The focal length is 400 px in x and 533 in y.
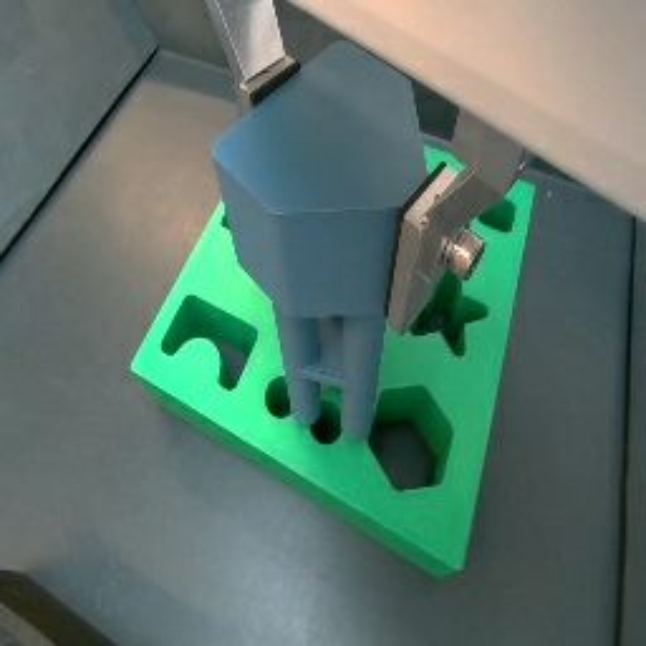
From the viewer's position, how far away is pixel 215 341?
1.076 feet

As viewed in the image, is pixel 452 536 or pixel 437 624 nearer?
pixel 452 536

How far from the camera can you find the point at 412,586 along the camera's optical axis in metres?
0.26

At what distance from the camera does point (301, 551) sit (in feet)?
0.88

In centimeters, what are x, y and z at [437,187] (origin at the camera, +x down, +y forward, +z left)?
(-3.0, 11.6, -3.6)

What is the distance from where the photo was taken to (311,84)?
0.15 meters

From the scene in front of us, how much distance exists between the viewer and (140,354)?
27.6 cm

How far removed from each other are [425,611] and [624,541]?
0.14m

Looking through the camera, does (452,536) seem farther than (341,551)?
No

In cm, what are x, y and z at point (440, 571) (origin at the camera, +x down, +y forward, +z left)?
(11.3, 23.7, -7.6)

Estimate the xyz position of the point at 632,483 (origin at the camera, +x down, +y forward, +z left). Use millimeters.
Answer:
(82, 266, -216)

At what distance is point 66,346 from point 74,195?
0.14m

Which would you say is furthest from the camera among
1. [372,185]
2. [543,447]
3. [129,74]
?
[129,74]

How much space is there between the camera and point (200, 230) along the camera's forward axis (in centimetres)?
37.8

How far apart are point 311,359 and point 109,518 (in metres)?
0.19

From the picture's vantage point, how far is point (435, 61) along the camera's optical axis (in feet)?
0.25

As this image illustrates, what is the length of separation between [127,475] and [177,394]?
7.6 cm

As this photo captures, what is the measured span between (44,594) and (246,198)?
0.26 metres

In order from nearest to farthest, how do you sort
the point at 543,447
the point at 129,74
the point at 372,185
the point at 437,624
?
1. the point at 372,185
2. the point at 437,624
3. the point at 543,447
4. the point at 129,74

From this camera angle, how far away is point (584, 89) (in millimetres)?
63

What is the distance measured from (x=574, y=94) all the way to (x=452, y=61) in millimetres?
22

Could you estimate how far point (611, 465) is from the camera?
0.924ft
